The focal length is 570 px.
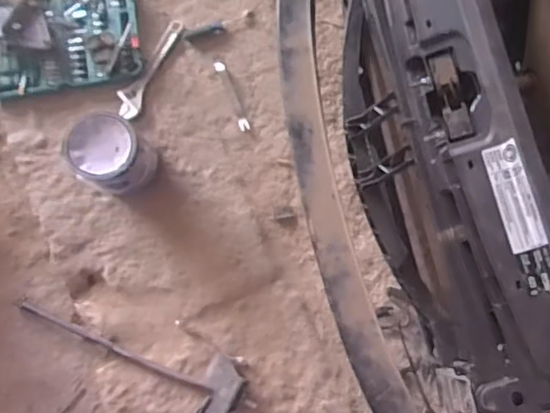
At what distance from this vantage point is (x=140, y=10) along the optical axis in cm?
169.0

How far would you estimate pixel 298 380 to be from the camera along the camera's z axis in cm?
133.3

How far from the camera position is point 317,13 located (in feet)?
5.17

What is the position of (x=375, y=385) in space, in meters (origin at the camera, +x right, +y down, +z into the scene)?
(0.156, 0.272, 0.845)

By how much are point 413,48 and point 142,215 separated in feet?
3.25

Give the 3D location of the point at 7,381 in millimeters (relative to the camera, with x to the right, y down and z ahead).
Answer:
(-604, 416, 1493)

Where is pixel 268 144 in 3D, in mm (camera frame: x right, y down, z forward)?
(-1, -157, 1499)

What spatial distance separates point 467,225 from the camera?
64.6 centimetres

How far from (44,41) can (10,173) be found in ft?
1.18

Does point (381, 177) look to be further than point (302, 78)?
No

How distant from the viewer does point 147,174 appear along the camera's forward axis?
1506 millimetres

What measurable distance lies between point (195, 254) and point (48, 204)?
0.38 m

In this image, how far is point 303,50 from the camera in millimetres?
1016

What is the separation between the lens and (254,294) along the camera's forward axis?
137.2 centimetres

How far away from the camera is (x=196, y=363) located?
4.506 ft

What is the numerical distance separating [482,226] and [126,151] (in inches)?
38.82

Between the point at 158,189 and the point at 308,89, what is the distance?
657mm

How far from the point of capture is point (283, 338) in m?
1.35

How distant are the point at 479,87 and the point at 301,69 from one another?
0.40 metres
